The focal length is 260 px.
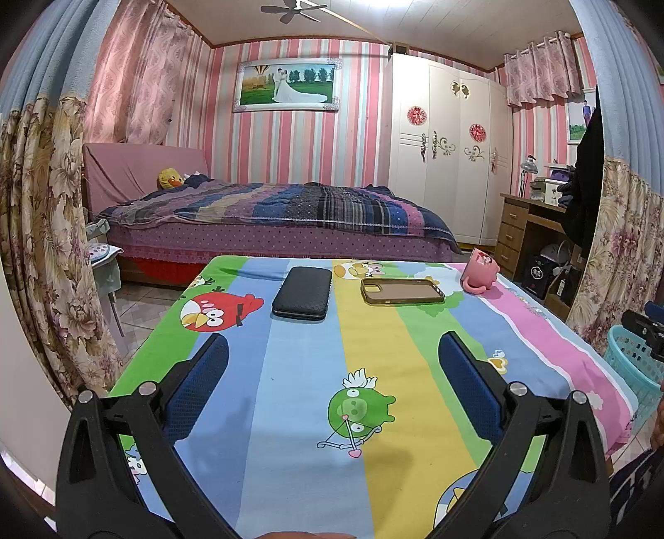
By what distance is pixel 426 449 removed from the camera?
170mm

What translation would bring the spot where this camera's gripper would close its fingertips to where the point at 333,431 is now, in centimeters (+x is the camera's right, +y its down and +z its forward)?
(0.1, 11.4, 6.2)

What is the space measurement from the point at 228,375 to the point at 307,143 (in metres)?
3.124

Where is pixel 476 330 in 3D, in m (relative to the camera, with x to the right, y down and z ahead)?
(0.226, 0.104, 0.346)

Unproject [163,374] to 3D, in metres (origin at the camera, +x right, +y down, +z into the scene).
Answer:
(-0.189, 0.125, 0.223)

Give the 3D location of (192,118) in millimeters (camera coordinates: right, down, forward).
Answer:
(-1764, -1838, 2520)

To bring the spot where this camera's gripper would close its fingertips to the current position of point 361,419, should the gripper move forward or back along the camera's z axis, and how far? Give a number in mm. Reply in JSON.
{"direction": "forward", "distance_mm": 76}

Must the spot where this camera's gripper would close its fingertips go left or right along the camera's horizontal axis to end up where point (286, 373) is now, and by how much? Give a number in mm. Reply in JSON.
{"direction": "left", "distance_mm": 49}

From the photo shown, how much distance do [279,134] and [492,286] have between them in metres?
3.069

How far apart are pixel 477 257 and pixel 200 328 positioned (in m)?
0.521

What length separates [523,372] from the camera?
24.4 centimetres

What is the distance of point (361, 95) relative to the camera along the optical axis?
2.712 metres

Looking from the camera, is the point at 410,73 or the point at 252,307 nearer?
the point at 252,307

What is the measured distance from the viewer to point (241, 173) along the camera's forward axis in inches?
118.60

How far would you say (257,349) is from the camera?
292 millimetres

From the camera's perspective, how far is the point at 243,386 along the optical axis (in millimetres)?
233

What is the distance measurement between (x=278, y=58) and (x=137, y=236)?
286.2 centimetres

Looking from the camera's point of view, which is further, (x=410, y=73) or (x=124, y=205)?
(x=410, y=73)

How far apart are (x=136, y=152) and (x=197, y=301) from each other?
83.76 inches

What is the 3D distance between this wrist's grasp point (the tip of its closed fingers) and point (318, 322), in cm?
23.2

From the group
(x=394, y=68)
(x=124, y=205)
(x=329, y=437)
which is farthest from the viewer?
(x=394, y=68)

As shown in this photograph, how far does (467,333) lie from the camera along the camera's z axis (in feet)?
1.109

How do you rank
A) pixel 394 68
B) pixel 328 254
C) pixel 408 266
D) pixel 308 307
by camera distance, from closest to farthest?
pixel 308 307 < pixel 408 266 < pixel 328 254 < pixel 394 68

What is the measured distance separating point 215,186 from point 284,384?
8.373 feet

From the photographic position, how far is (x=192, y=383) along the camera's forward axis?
0.072m

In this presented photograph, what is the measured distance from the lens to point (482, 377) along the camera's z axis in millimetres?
69

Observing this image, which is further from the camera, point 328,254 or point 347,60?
point 347,60
